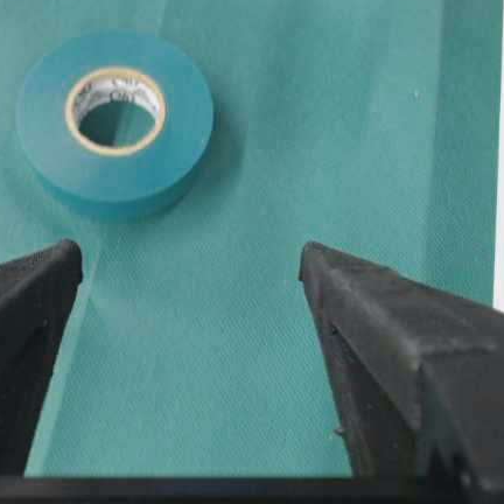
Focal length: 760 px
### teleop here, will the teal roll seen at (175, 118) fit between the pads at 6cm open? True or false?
False

